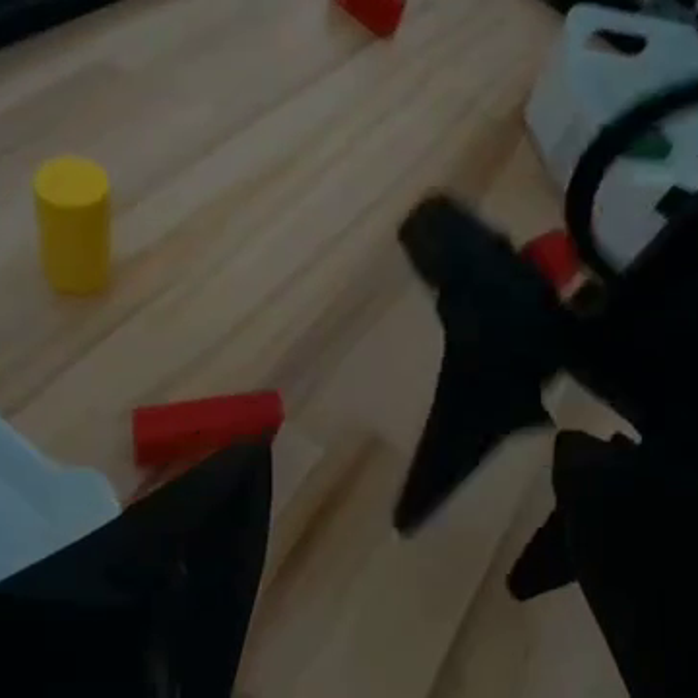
[request] Should the robot shift its gripper right or left to close the space between the gripper and the yellow cylinder?
Options: right | left
[reply] left
[request] Does a forward move of 20 centimeters take the gripper's fingertips past the yellow cylinder?
Options: Yes | No
[reply] Yes
